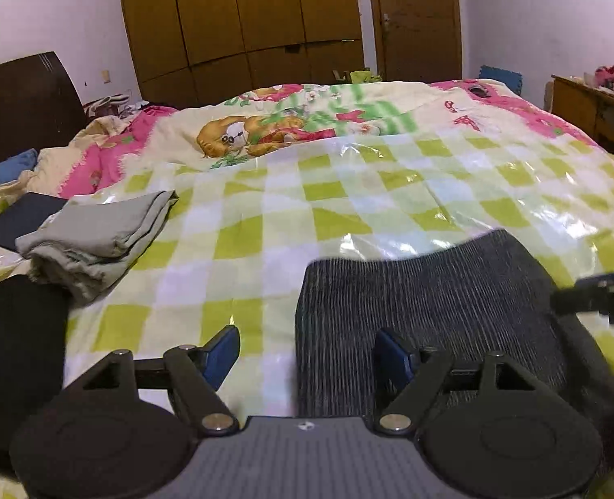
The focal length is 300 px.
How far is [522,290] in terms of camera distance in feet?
0.57

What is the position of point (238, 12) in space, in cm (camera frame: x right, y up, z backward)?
(-45.1, 159.8, -151.5)

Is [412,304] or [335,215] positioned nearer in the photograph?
[412,304]

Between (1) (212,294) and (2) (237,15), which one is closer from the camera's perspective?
(1) (212,294)

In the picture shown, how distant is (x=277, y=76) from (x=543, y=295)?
213.6 cm

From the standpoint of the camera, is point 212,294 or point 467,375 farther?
point 212,294

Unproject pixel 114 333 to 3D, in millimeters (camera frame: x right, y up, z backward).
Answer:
(-176, -76, -225)

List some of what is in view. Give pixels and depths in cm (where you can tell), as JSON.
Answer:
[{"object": "folded light grey garment", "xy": [100, 236], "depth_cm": 27.2}, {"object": "wooden desk", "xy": [587, 102]}, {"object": "cartoon quilt", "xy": [303, 122], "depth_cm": 61.2}, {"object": "dark grey checked pants", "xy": [425, 297], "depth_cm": 18.1}, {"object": "green-checked plastic sheet", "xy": [344, 223], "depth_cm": 30.5}, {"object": "dark headboard", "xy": [23, 98]}]

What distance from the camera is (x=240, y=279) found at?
26.8 cm

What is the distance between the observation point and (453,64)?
2.23 meters

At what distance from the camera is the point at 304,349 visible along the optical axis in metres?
0.15

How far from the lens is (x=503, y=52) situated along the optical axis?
1703mm

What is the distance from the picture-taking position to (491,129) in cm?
53.4

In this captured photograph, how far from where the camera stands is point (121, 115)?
107.4 cm

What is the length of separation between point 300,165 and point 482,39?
2792 mm

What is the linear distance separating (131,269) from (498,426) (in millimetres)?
341

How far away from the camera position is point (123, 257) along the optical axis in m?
0.29

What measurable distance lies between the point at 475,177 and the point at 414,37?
2.56 metres
